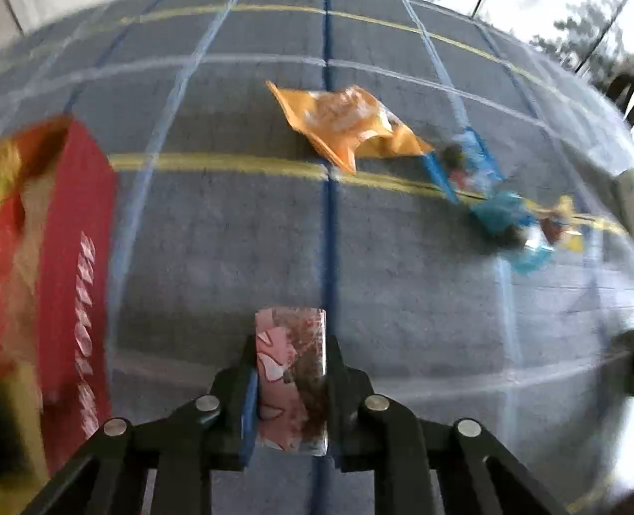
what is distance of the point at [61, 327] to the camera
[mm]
Roughly 83 millimeters from the viewpoint.
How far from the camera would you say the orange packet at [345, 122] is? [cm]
The depth is 14 centimeters.
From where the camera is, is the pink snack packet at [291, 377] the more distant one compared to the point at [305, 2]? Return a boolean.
False
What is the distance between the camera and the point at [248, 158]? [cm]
Around 16 centimeters.
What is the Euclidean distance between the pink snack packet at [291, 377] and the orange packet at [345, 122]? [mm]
Around 117 millimeters, point to point.
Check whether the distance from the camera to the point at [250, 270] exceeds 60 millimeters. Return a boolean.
True
